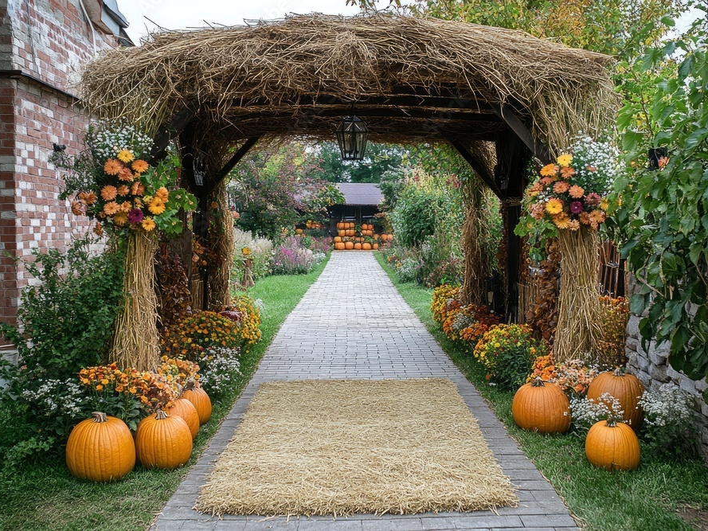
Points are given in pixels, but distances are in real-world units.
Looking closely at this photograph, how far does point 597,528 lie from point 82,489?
301 cm

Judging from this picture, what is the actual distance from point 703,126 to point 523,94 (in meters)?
2.12

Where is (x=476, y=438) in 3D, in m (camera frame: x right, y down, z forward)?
(0.94, 1.32, 4.46)

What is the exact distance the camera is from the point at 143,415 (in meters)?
4.15

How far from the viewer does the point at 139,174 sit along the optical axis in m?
4.42

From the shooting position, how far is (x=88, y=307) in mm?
4085

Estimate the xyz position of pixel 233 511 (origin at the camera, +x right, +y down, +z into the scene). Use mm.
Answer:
(-682, 1397, 3350)

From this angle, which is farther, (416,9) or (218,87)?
(416,9)

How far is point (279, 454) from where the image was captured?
4154 millimetres

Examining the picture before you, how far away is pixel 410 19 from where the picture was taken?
15.8 feet

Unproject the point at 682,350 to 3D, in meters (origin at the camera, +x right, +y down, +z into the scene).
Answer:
(1.88, 0.49, 3.33)

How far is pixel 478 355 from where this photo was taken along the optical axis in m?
6.42

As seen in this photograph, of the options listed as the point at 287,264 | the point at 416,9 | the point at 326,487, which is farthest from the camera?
the point at 287,264

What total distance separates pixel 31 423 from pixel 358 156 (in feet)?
12.5

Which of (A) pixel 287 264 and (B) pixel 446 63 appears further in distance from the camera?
(A) pixel 287 264

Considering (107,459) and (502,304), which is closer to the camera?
(107,459)

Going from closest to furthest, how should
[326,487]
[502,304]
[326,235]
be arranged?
1. [326,487]
2. [502,304]
3. [326,235]

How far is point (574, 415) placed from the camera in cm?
436

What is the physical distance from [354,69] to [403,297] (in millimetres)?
9426

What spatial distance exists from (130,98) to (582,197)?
365 cm

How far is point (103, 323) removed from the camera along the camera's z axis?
13.2 feet

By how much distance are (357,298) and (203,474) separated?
9957 millimetres

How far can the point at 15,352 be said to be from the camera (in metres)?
5.83
